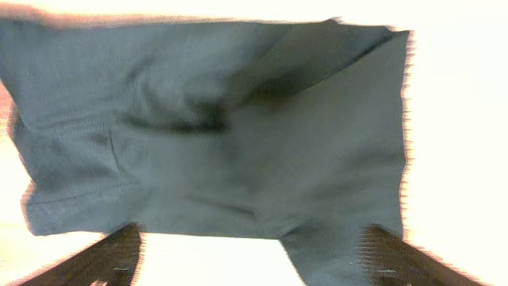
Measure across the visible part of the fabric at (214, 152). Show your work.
Real size ≈ 37.2 cm
Endpoints: (21, 152), (403, 152)
Size in the image = 403 − 21 = 382 px
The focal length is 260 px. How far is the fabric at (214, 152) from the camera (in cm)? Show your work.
Depth = focal length × real size ÷ size in the image = 260 × 37.2 ÷ 382 = 25.3 cm
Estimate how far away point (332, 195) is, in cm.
23.9
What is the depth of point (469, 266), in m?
0.242
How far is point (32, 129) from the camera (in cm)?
25.5
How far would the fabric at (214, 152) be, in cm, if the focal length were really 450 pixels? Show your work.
Depth = focal length × real size ÷ size in the image = 450 × 37.2 ÷ 382 = 43.8 cm
